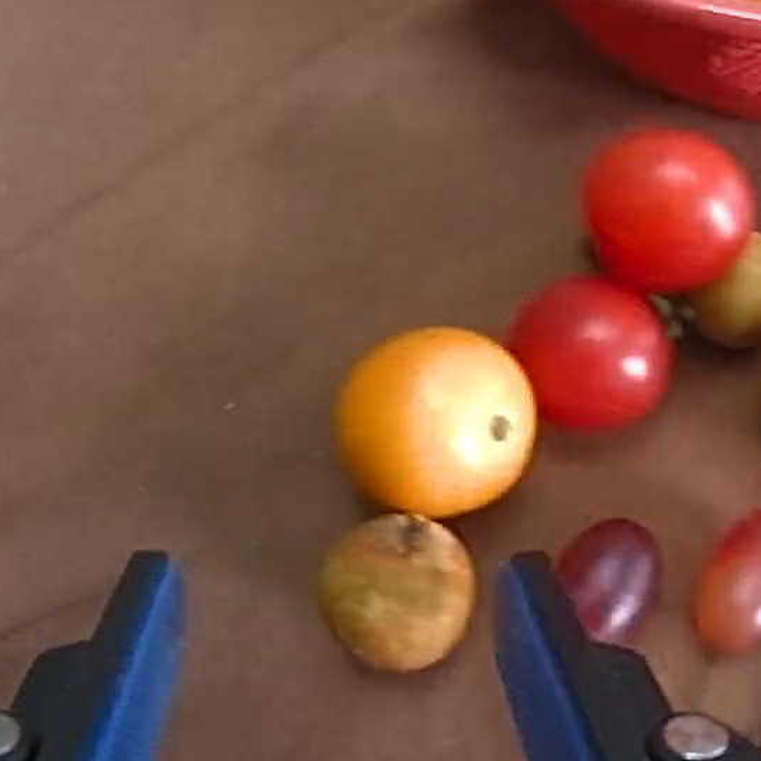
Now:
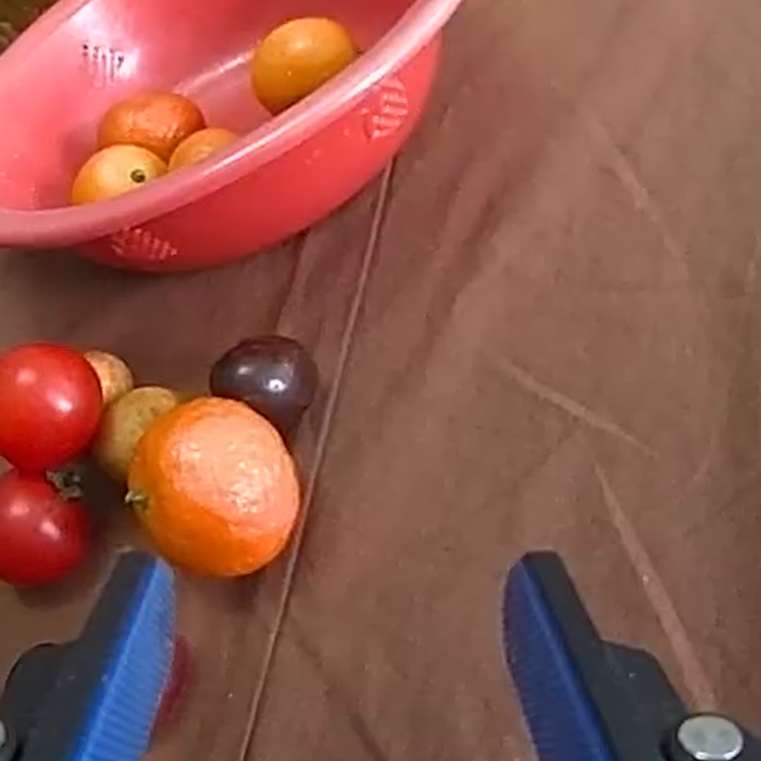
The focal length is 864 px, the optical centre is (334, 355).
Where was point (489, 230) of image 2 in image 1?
out of view
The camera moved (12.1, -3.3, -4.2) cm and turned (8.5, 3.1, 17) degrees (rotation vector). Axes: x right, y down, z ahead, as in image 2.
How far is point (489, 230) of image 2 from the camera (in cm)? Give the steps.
Match in image 1: out of view, so can't triangulate
Depth ~ 23.3 cm
